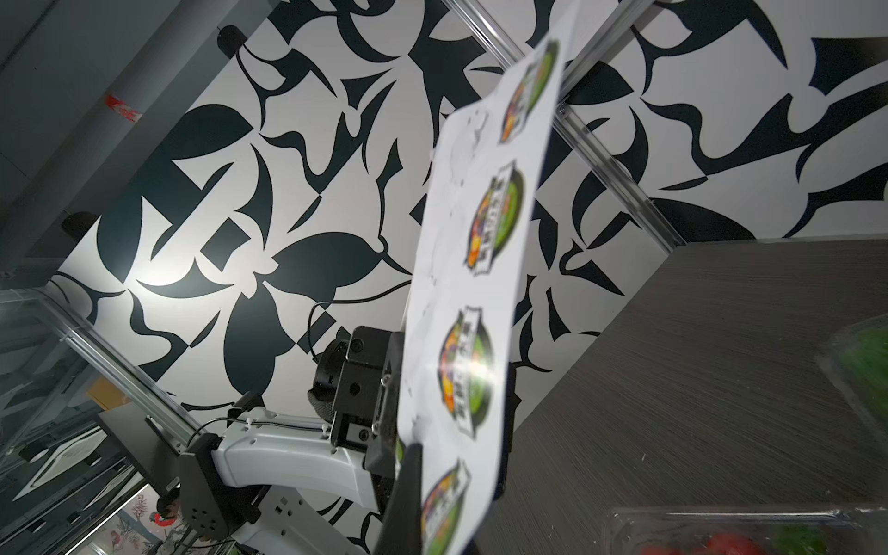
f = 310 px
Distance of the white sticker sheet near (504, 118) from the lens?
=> 77 millimeters
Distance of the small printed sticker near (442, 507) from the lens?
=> 63 millimeters
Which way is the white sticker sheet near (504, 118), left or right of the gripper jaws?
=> Right
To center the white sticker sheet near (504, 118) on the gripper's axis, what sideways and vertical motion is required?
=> 18 millimeters right, 87 millimeters up
